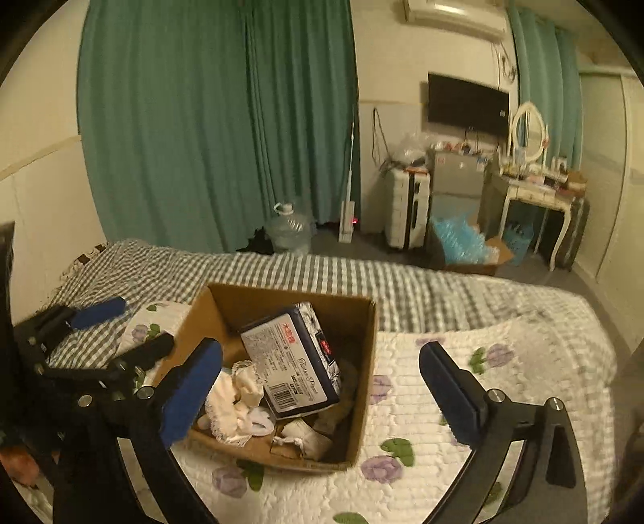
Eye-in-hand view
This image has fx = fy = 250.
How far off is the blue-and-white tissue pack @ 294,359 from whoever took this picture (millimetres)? 242 millimetres
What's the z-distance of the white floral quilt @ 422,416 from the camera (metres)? 0.255 metres
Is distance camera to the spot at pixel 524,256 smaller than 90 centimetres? No
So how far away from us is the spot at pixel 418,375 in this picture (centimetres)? 30.5 centimetres
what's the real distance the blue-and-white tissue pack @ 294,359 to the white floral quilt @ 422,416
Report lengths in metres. 0.183 metres
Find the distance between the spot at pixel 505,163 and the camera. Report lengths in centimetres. 141.0 centimetres
